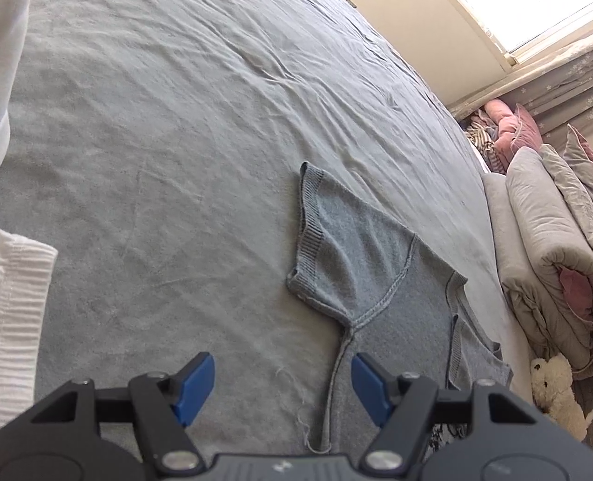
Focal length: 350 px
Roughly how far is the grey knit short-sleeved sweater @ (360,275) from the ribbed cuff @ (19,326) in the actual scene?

27.8 cm

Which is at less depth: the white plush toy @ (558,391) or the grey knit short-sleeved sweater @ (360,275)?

the grey knit short-sleeved sweater

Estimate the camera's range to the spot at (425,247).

43.2 cm

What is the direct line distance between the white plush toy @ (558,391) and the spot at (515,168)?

70.2 cm

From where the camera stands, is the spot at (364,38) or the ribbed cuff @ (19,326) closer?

the ribbed cuff @ (19,326)

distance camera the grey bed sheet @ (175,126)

25.5 cm

